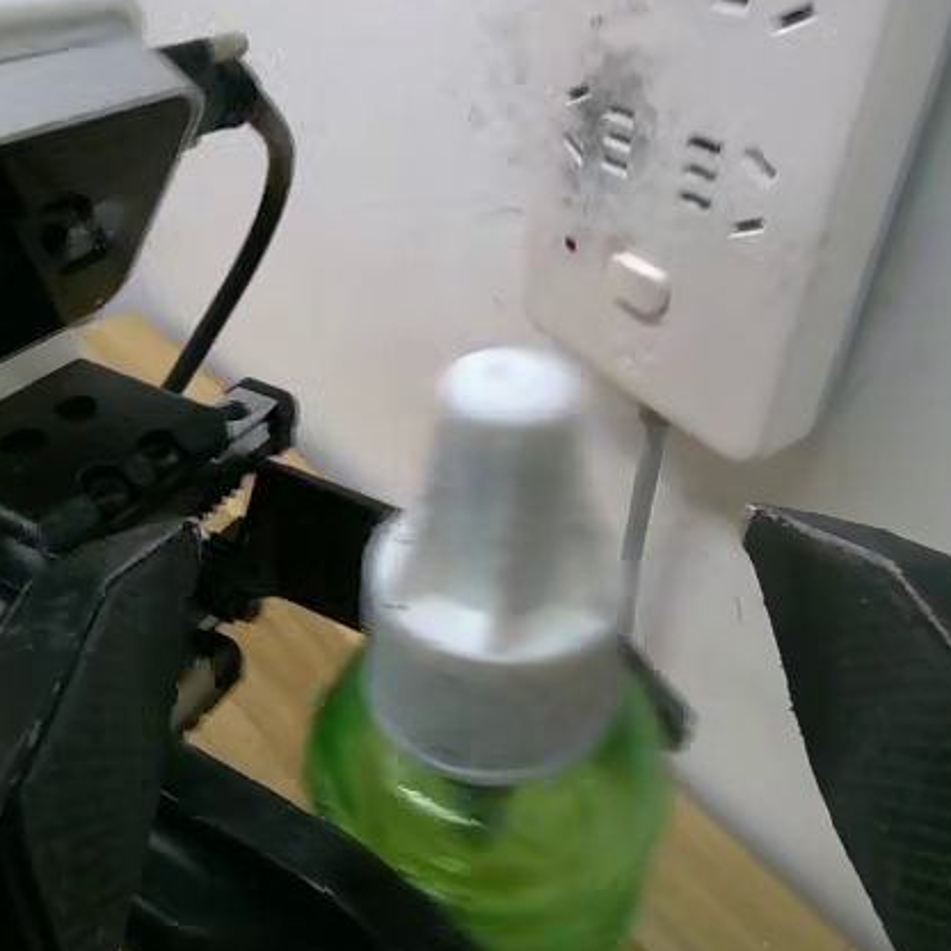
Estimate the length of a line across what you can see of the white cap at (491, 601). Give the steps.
Real size ≈ 5.1 cm
Edge pixels: (486, 351), (496, 783)
Size in pixels = √((496 - 486)² + (783 - 351)²) = 432 px
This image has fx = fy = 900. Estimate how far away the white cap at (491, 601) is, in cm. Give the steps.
Distance = focal length × real size / size in pixels = 900 × 5.1 / 432 = 10.6 cm
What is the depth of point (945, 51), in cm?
15.6
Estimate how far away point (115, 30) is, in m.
0.106
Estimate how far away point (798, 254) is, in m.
0.173
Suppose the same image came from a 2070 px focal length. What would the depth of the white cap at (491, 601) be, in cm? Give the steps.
Distance = focal length × real size / size in pixels = 2070 × 5.1 / 432 = 24.4 cm
